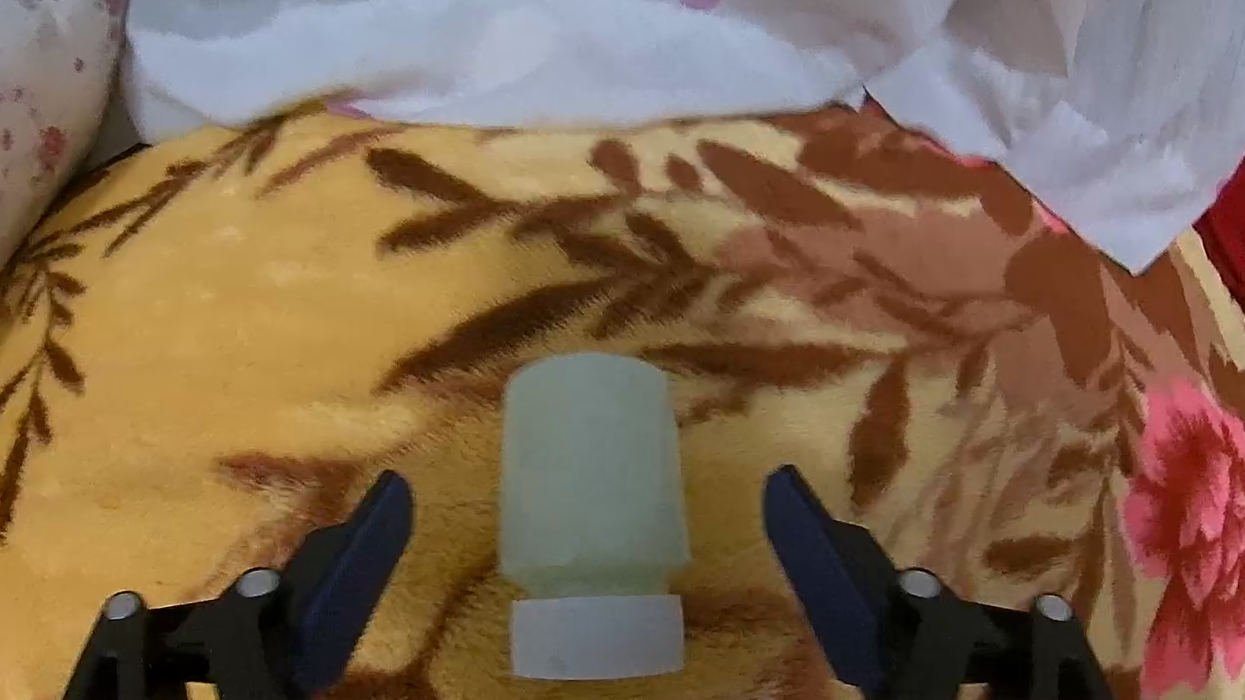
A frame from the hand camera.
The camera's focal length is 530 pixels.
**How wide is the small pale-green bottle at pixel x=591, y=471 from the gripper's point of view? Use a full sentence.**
The breadth of the small pale-green bottle at pixel x=591, y=471 is about 3.9 cm.

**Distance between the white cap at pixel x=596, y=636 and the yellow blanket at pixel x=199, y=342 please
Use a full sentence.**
In the real scene, the white cap at pixel x=596, y=636 and the yellow blanket at pixel x=199, y=342 are separated by 18.0 cm, point to point.

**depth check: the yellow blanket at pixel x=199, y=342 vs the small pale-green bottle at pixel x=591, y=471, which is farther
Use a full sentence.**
When the yellow blanket at pixel x=199, y=342 and the small pale-green bottle at pixel x=591, y=471 are compared by camera distance, the farther is the yellow blanket.

